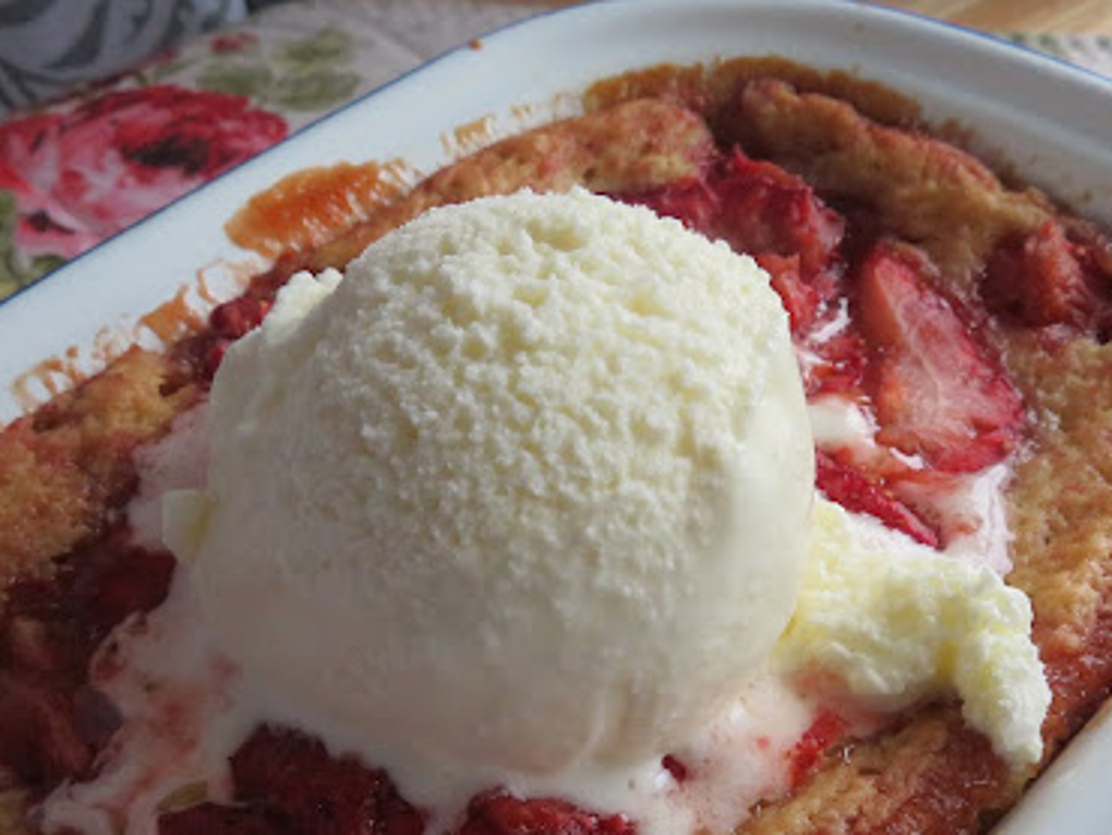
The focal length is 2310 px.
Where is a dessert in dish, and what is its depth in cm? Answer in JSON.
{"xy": [494, 665], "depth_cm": 20.0}
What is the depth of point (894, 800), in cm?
20.5
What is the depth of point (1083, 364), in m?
0.243
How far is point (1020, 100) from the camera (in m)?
0.263
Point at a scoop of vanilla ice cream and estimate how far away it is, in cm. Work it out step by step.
Location: (509, 488)
Edge pixels: (208, 620), (797, 367)
Apparent span = √((797 − 208)² + (620 − 367)²) = 641 px
True span ≈ 5.6 cm
Distance = focal length × true span / apparent span = 2310 × 5.6 / 641 = 20.2 cm
